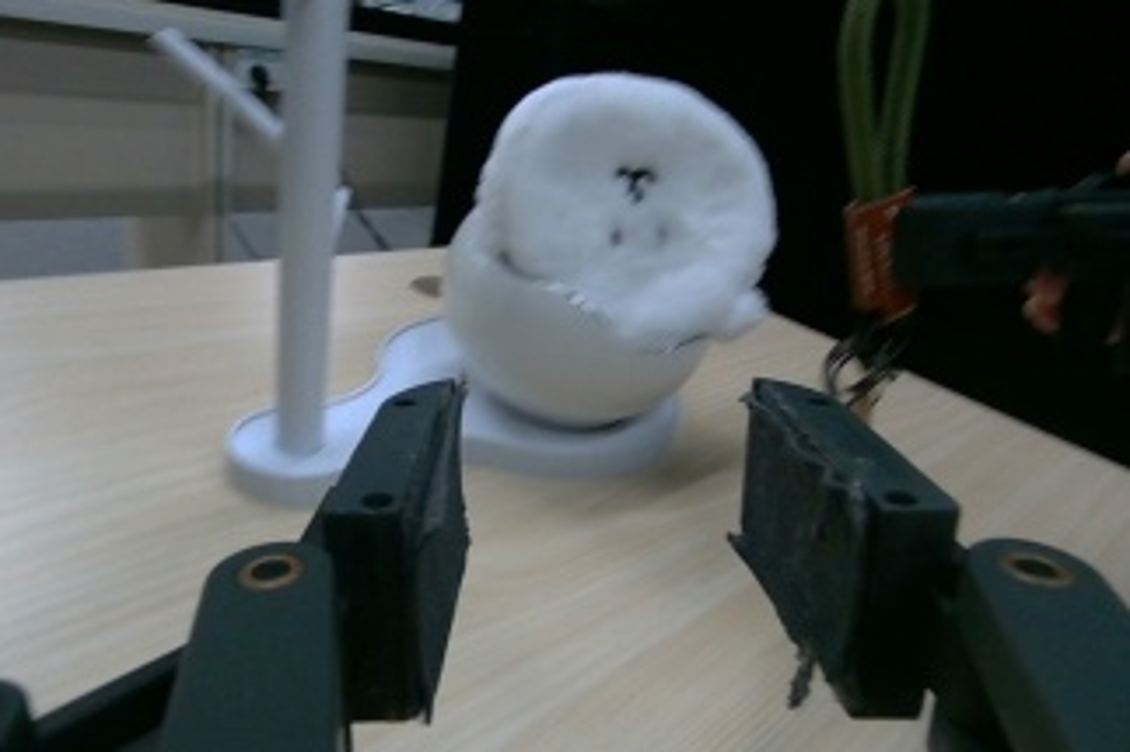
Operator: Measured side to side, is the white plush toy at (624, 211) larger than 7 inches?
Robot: no
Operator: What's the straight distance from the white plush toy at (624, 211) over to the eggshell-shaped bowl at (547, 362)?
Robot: 3 inches
